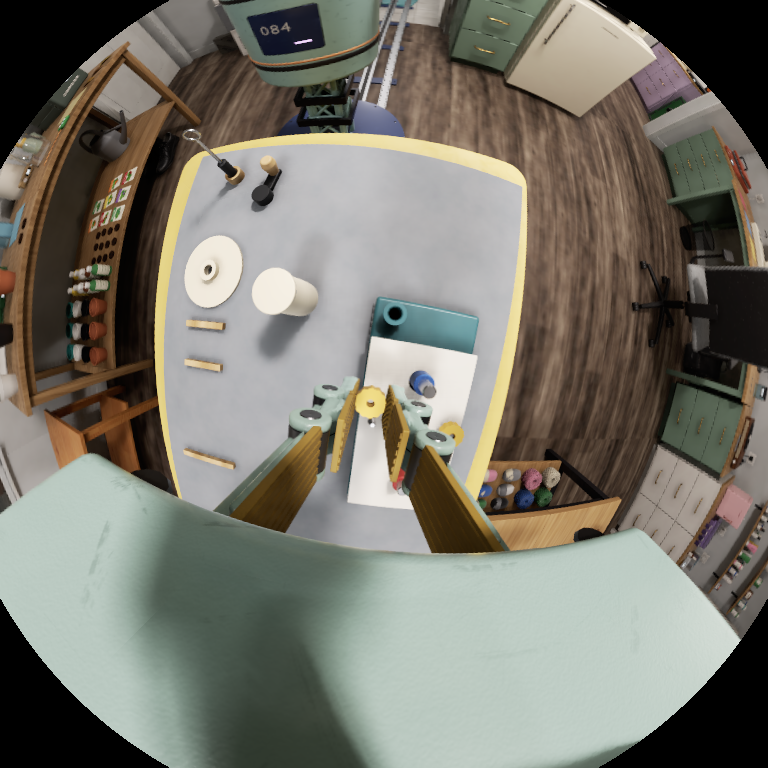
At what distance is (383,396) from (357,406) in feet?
0.074

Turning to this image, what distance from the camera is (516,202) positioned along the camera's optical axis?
0.245 meters

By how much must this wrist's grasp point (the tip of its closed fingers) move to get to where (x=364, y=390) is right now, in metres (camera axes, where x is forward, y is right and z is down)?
(0.011, -0.005, -0.014)

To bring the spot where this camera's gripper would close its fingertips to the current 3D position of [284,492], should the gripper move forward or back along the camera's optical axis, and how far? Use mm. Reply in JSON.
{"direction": "back", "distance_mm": 120}

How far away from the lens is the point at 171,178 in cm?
81.6

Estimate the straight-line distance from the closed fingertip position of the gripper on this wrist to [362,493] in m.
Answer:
0.136

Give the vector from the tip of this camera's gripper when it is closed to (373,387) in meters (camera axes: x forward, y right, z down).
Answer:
(0.015, 0.002, -0.016)

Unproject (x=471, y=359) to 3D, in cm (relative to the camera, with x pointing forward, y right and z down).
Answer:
(25.2, 8.7, -2.4)

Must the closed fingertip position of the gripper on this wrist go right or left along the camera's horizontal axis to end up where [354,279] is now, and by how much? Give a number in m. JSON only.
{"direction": "left", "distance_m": 0.021}

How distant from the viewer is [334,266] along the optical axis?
0.262m

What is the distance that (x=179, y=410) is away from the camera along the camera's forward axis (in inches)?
11.57

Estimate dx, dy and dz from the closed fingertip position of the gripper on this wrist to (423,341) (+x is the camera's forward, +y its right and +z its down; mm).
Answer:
(69, 51, -63)

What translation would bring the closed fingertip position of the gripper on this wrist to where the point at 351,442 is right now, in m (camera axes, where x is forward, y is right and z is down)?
(0.110, -0.029, 0.051)

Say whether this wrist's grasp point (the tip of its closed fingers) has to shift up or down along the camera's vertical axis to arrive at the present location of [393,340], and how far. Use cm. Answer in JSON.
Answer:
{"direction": "up", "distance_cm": 6.0}

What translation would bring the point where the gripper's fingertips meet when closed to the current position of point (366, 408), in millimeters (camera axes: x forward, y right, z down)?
(15, -4, 1)

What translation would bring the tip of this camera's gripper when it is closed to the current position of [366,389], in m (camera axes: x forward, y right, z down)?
(0.011, -0.004, -0.015)

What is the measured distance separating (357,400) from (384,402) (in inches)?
0.86

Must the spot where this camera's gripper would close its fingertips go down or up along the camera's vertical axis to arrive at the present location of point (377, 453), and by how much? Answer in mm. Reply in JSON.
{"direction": "down", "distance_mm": 54}

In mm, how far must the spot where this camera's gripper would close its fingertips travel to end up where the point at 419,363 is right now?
78

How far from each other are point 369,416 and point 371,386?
0.025 meters
